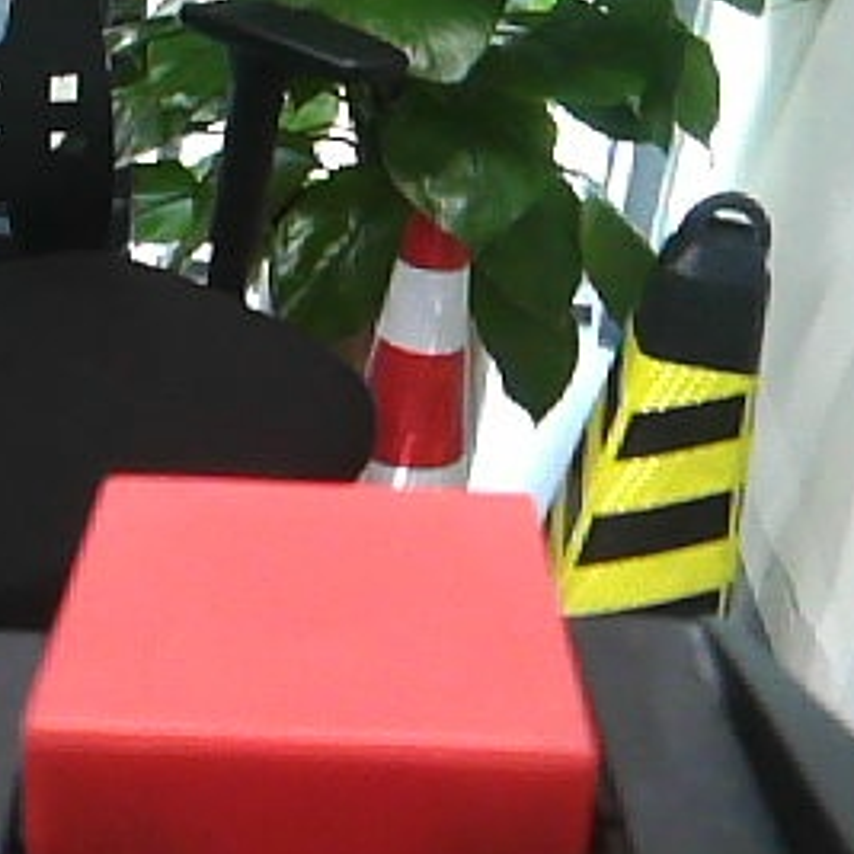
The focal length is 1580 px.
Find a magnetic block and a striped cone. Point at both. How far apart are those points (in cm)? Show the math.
Magnetic block: pixel (311, 769), depth ≈ 8.1 cm
Striped cone: pixel (427, 318), depth ≈ 165.2 cm
Difference across the image ≈ 14.6 cm
Depth difference = 165.2 - 8.1 = 157.1 cm
Total distance = √(difference across the image² + depth difference²) = √(14.6² + 157.1²) = 157.8 cm
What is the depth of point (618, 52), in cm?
156.4
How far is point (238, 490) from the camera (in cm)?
10.4
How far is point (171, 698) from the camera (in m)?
0.083
